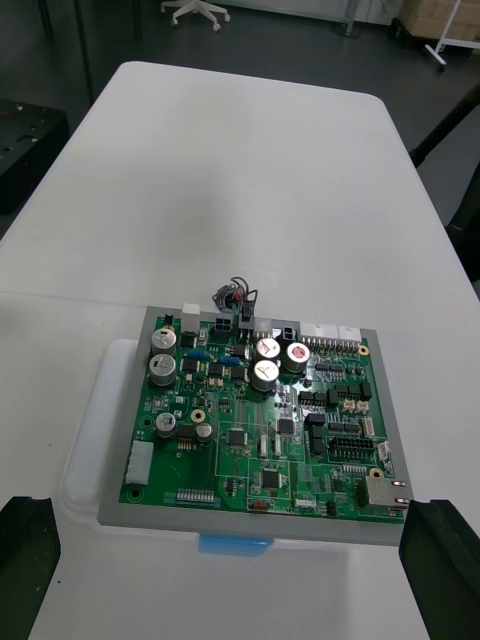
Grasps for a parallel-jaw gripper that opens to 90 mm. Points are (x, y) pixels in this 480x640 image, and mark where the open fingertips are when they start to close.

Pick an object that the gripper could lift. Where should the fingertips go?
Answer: [[111, 462], [169, 466]]

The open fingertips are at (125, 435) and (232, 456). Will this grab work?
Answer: No

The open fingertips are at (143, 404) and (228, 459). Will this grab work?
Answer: Yes

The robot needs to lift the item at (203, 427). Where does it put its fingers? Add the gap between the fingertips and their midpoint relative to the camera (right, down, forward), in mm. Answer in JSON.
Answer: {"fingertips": [[140, 427], [227, 435]], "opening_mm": 56, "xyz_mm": [-32, 71, 253]}

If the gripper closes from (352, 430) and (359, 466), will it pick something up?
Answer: Yes

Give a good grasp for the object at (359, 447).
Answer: [[320, 444], [383, 450]]

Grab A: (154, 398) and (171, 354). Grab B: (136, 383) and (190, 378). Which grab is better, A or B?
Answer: B

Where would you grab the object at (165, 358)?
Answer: [[124, 373], [201, 373]]

